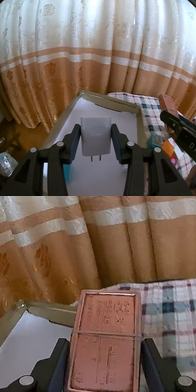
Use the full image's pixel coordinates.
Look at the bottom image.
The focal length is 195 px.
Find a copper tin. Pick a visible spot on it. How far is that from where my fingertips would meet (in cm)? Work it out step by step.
Where the fingertips would meet: pixel (105, 346), depth ≈ 12.9 cm
Copper tin: pixel (105, 344), depth ≈ 11.1 cm
Ahead = object depth - fingertip depth = 11.1 - 12.9 = -1.8 cm
Right of the fingertips ≈ 0.0 cm
Down from the fingertips ≈ -0.6 cm
Straight-line distance = √(ahead² + right² + down²) = √((-1.8)² + 0.0² + (-0.6)²) = 1.9 cm
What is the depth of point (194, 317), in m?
0.278
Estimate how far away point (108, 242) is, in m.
0.415
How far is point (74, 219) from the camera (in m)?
0.382
